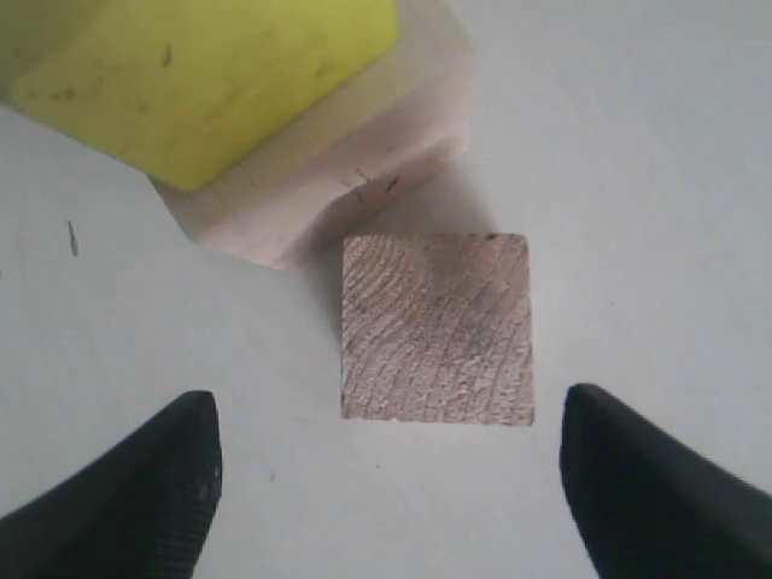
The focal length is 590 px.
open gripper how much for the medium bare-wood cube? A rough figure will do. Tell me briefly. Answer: That'd be about 48 mm.
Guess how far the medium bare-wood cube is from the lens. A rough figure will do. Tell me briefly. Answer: The depth is 153 mm.
